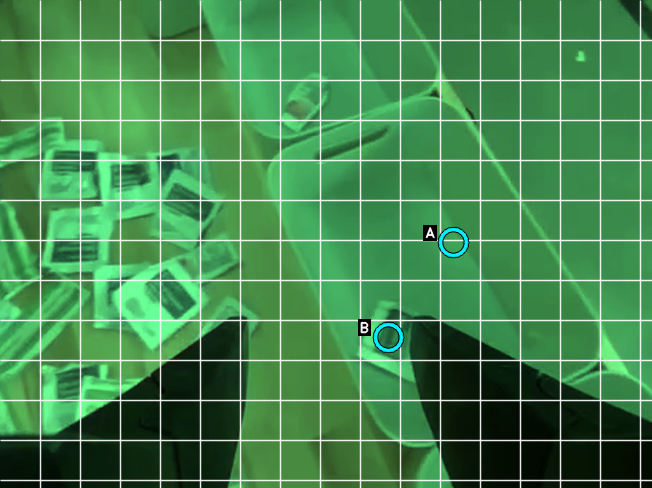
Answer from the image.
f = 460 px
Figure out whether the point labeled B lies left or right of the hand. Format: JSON {"value": "right"}
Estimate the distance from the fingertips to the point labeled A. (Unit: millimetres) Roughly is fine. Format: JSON {"value_mm": 269}
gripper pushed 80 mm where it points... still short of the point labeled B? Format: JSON {"value": true}
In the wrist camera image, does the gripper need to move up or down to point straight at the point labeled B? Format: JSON {"value": "down"}
